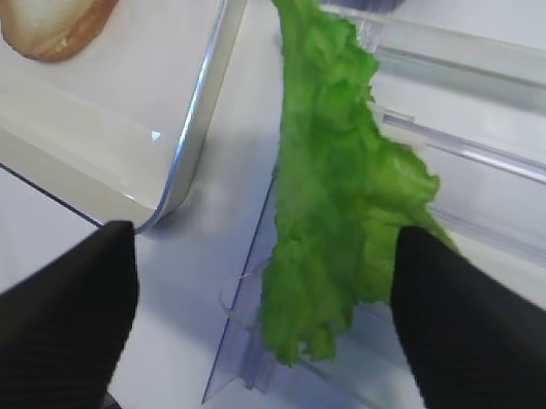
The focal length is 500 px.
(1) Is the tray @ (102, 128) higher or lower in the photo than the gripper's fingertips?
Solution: In the photo, the tray @ (102, 128) appears higher than the gripper's fingertips.
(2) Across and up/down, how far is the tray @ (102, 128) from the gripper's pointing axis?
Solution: It's 0.093 m left and 0.026 m down.
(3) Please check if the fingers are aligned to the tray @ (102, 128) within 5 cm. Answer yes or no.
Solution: No
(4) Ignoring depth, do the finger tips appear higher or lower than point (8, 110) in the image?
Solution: The finger tips are lower in the image.
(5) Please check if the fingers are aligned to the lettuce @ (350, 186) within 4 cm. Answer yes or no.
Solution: Yes
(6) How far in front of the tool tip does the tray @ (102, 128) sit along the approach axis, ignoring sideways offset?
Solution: Looks like 0.162 m.
